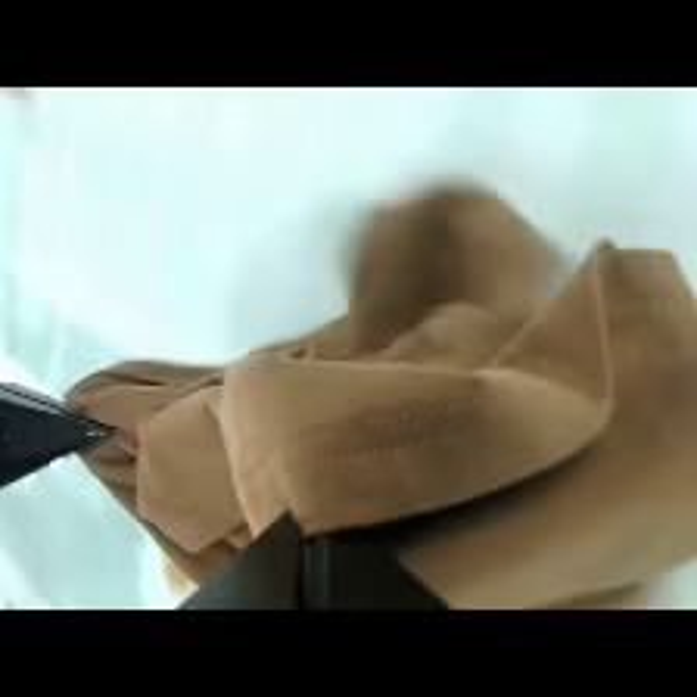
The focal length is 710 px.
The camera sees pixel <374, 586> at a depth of 14.0 centimeters.
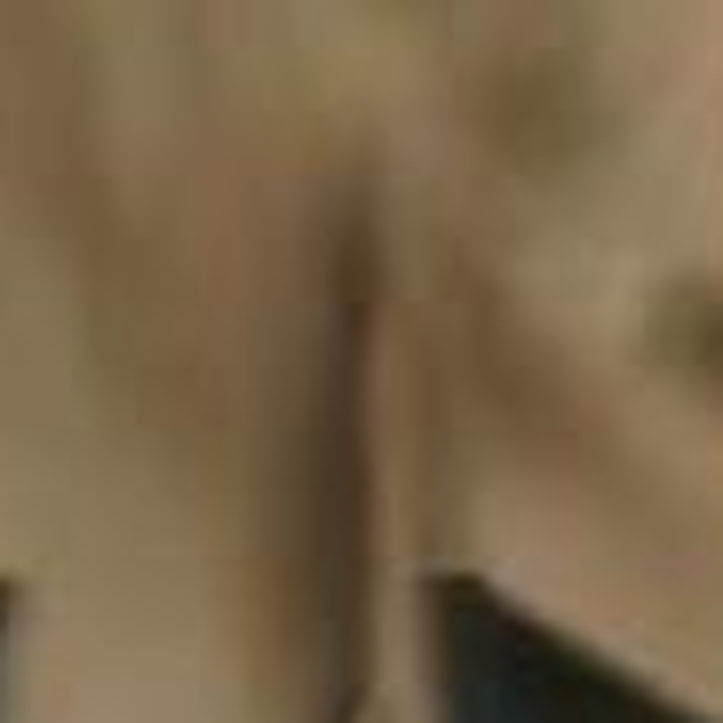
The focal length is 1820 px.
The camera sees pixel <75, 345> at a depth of 28.3 centimeters.
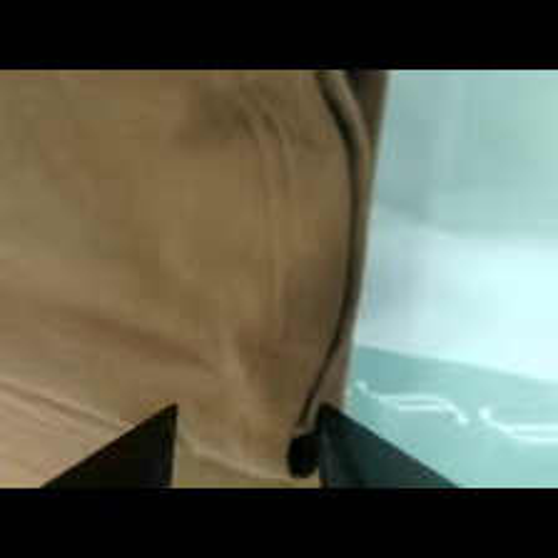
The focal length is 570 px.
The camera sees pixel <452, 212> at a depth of 15.7 centimeters.
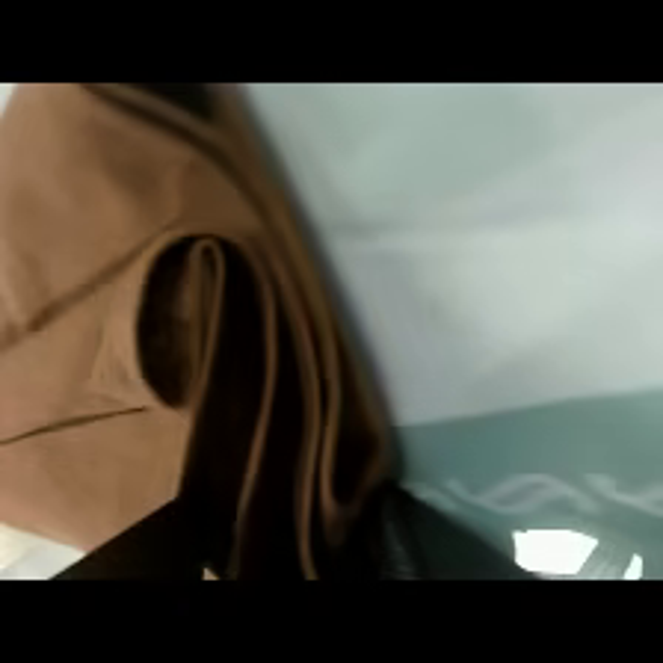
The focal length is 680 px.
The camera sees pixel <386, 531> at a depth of 17.1 centimeters.
